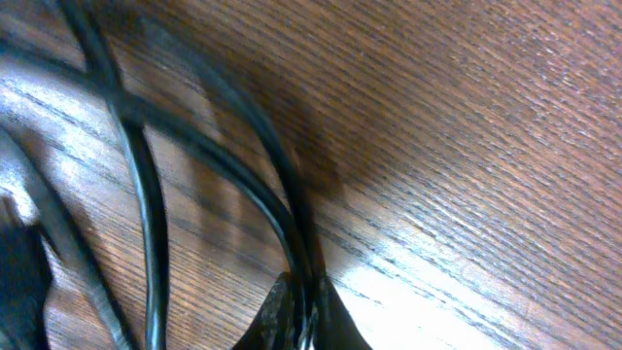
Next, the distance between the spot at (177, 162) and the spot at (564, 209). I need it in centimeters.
10.8
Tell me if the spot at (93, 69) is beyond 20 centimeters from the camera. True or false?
false
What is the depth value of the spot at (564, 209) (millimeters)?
86
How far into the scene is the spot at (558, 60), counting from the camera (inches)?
3.0
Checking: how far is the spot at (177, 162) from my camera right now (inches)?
3.5
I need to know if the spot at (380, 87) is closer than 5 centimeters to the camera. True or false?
false
